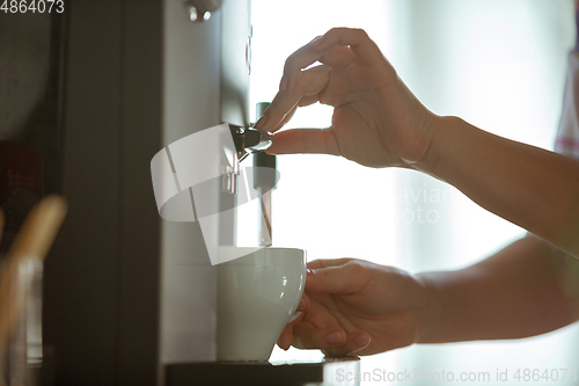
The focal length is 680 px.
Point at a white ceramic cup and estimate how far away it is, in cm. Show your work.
Location: (257, 300)
Edges: (229, 359), (283, 248)
Size in pixels = √((283 − 229)² + (359 − 248)²) = 123 px
Real size ≈ 9.0 cm
Depth = focal length × real size / size in pixels = 680 × 9.0 / 123 = 49.8 cm
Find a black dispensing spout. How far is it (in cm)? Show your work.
Location: (264, 186)
Edges: (262, 102), (265, 246)
Size in pixels = √((265 − 262)² + (246 − 102)²) = 144 px
Real size ≈ 12.2 cm
Depth = focal length × real size / size in pixels = 680 × 12.2 / 144 = 57.6 cm
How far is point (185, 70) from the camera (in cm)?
47.0
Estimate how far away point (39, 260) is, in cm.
41.8
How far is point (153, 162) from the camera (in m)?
0.442
